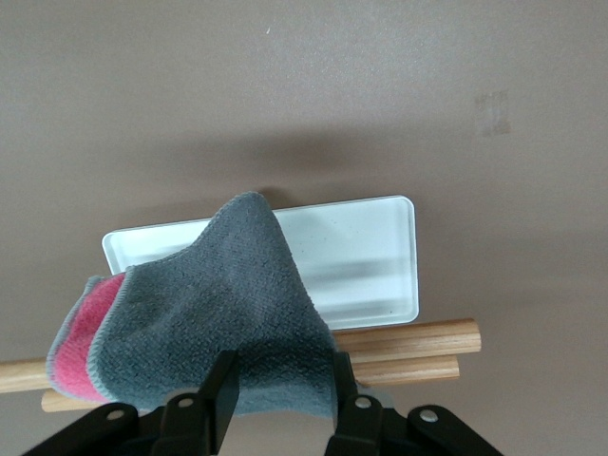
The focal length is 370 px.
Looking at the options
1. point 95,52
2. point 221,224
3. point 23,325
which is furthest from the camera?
point 23,325

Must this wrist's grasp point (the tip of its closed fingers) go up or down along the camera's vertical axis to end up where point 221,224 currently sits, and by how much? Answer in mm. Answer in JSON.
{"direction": "up", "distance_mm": 67}

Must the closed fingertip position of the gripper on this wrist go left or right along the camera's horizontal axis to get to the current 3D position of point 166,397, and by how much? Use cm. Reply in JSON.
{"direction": "left", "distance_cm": 5.2}

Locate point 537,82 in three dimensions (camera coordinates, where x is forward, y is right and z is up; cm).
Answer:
(24.3, 15.3, 10.0)

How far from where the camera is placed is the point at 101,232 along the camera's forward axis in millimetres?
291

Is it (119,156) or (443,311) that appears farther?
(443,311)

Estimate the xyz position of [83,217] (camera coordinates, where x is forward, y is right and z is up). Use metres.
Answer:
(0.287, -0.176, 0.012)

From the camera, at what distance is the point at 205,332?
0.550 ft

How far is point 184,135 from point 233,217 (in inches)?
3.42

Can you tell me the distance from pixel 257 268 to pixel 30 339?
27.5 centimetres

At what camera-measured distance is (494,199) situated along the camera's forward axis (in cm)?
27.0

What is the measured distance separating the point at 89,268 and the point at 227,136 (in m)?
0.16

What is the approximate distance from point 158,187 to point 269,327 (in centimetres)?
16.7

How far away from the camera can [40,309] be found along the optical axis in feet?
1.04

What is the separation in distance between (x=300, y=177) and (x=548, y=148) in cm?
17.6

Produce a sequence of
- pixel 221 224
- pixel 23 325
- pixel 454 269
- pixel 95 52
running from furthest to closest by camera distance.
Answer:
1. pixel 23 325
2. pixel 454 269
3. pixel 95 52
4. pixel 221 224

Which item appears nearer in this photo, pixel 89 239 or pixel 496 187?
pixel 496 187

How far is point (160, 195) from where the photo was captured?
0.28m

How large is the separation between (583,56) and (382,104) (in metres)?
0.13

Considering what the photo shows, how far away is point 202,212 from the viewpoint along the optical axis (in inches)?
11.08

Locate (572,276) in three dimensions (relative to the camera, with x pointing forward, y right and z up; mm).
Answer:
(286, 208, -35)

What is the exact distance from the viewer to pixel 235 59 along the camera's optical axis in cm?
24.6

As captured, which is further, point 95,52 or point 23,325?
point 23,325

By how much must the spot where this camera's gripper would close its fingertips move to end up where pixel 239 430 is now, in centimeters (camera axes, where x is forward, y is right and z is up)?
(18.6, -5.4, -12.8)

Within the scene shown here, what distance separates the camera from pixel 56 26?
24.3 cm

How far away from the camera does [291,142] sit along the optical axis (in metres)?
0.26

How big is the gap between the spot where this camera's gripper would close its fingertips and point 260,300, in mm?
33
